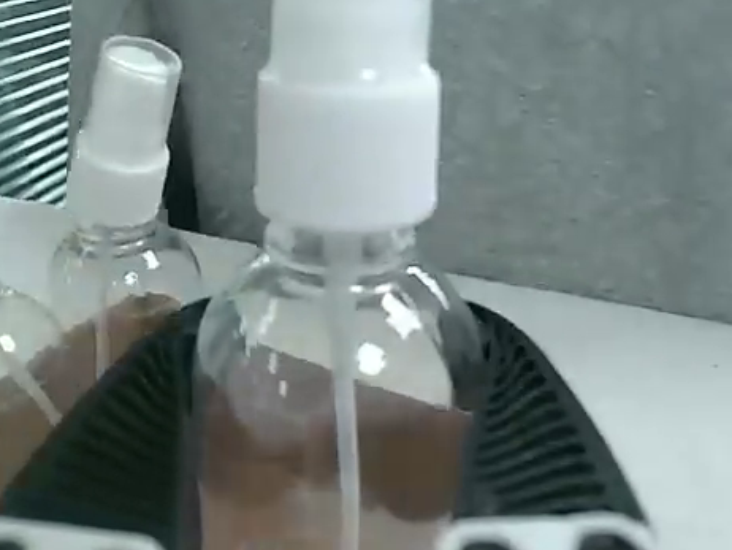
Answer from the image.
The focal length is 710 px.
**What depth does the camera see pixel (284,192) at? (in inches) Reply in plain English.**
Close to 4.1 inches.

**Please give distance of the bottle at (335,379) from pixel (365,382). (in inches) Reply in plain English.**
About 0.2 inches.

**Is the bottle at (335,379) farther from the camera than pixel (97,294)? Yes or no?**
No.

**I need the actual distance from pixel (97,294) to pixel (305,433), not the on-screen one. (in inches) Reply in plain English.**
Close to 4.8 inches.

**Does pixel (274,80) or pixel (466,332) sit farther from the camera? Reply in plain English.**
Pixel (466,332).

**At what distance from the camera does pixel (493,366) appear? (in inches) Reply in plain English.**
About 4.7 inches.

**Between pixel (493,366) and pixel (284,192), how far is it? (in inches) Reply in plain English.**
Around 1.8 inches, point to point.

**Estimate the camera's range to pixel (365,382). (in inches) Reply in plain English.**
Around 4.3 inches.

